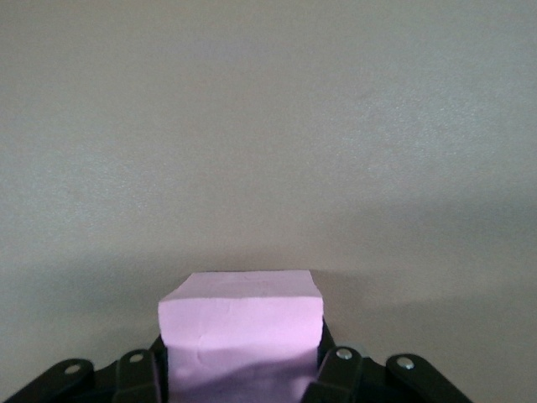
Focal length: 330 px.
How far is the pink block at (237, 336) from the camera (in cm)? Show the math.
Actual size ≈ 5.9 cm
Endpoints: (162, 336), (320, 336)
Size in pixels = 320 - 162 = 158 px
Depth = focal length · actual size / size in pixels = 330 · 5.9 / 158 = 12.3 cm
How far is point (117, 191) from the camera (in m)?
0.183
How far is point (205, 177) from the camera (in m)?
0.182
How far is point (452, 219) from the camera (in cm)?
17.6
